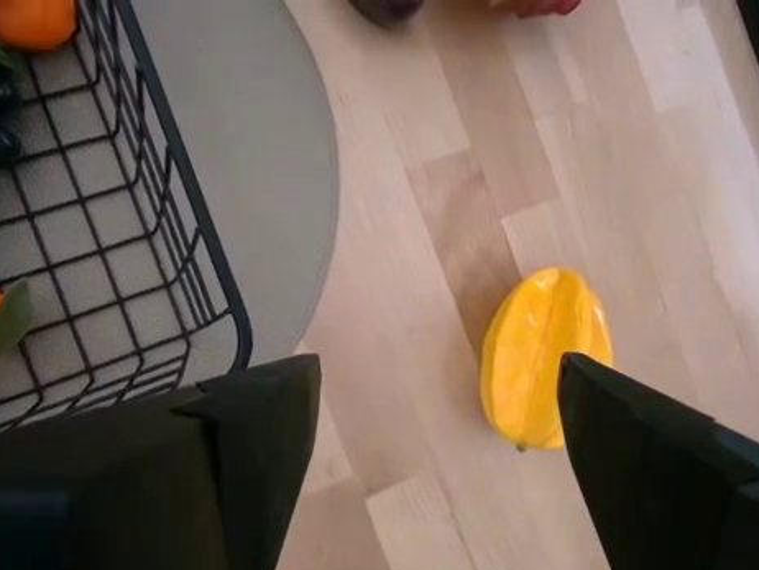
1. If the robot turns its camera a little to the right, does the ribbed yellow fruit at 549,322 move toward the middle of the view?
Yes
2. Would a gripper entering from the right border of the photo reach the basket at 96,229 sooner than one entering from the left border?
No
